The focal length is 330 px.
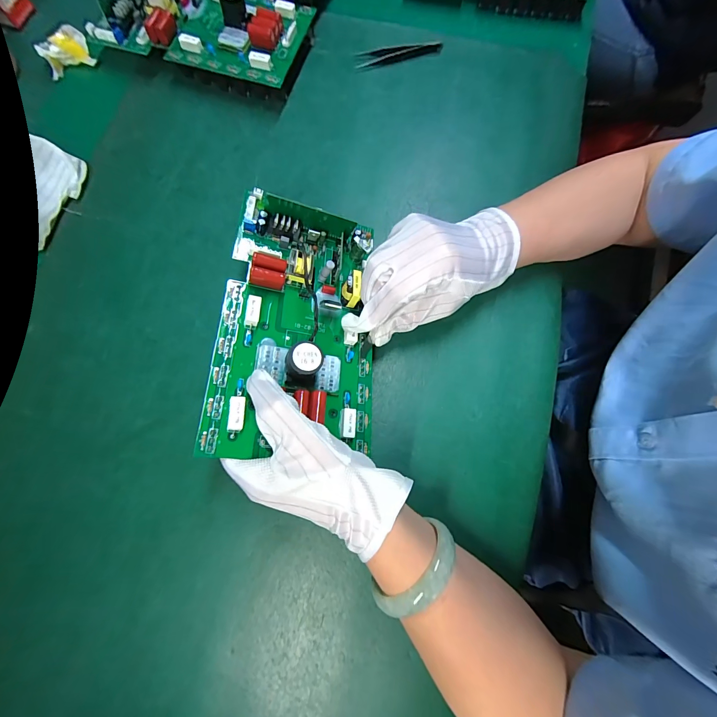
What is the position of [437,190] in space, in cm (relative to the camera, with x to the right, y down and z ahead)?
(8.8, -18.7, 37.0)

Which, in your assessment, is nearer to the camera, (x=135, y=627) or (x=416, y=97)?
(x=135, y=627)

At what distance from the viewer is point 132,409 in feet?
1.000

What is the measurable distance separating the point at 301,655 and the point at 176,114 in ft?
1.806

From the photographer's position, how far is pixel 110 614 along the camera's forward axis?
10.57 inches

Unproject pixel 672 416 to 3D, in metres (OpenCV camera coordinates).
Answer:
(0.223, 0.041, 0.235)

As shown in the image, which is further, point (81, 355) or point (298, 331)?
point (81, 355)

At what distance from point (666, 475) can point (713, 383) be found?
0.238ft

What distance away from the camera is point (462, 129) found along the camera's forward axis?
38.7 cm

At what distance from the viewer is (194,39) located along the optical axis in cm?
35.3

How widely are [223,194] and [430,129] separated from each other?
0.247 m

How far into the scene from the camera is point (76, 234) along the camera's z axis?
337mm

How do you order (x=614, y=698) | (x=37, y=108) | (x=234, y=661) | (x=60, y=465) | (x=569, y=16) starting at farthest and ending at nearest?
(x=569, y=16), (x=37, y=108), (x=60, y=465), (x=234, y=661), (x=614, y=698)

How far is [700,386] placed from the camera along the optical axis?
22.1cm

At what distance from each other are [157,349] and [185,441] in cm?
9.3

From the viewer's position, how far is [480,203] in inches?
14.59

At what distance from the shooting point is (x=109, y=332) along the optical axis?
1.057ft

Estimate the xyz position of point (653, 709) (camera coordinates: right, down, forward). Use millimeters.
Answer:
(156, 185, 175)

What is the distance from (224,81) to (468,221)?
331 mm

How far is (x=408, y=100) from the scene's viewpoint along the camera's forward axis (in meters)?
0.393

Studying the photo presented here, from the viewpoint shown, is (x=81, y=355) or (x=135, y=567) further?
(x=81, y=355)

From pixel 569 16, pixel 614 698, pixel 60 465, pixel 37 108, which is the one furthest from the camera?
pixel 569 16

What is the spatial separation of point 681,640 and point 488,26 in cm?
63.6
